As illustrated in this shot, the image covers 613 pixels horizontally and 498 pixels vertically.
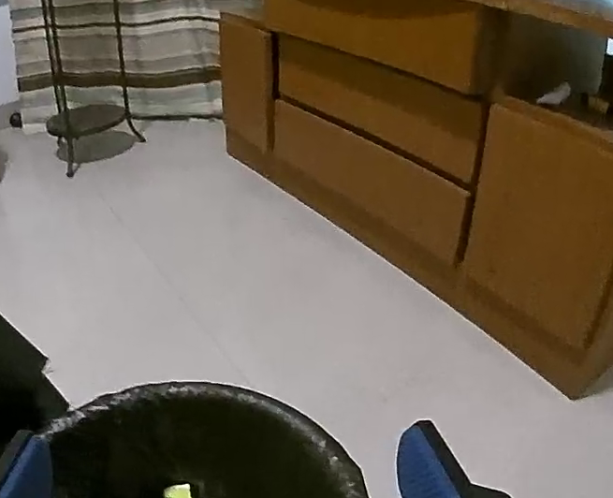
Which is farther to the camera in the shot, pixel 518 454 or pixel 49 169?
pixel 49 169

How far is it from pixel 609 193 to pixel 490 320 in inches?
16.16

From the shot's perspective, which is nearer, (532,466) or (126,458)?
(126,458)

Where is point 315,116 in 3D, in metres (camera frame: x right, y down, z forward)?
(0.027, -0.322, 1.377)

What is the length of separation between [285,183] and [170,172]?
0.39 m

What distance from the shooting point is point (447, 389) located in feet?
3.30

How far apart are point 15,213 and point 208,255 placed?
2.128ft

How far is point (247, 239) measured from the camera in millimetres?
1431

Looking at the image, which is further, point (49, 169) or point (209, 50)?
point (209, 50)

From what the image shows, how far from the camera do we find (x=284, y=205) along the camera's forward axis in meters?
1.58

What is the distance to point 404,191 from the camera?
1209mm

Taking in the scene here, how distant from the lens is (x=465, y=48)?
2.985 feet

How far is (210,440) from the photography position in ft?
1.21

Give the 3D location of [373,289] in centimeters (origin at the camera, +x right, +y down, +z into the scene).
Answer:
(14.9, 8.8, 126.2)

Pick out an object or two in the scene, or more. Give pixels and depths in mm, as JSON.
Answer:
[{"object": "pale tiled floor", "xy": [271, 319], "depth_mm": 1171}, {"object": "black-lined trash bin", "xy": [337, 468], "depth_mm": 302}, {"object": "wooden sideboard", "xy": [449, 150], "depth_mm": 1062}, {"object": "tall metal stand", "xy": [92, 121], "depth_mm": 1808}]

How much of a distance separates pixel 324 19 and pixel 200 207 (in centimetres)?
63.8

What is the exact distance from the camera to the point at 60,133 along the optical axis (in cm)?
174.5

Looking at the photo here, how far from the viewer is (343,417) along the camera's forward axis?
0.95 meters
